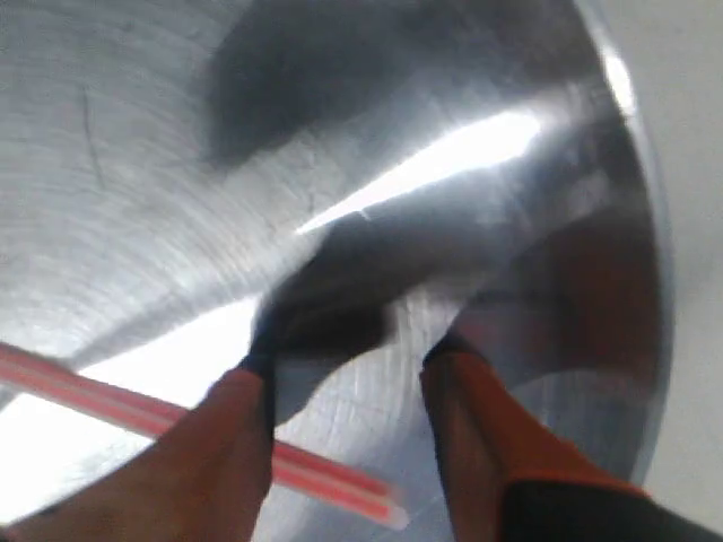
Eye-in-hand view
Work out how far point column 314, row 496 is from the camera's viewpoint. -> about 13.1 centimetres
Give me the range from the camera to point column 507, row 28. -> about 10.1 centimetres
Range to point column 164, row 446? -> about 7.9 centimetres
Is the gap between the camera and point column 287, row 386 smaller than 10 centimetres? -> no
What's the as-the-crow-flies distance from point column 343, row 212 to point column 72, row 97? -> about 5.4 centimetres
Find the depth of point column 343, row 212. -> about 11.0 centimetres
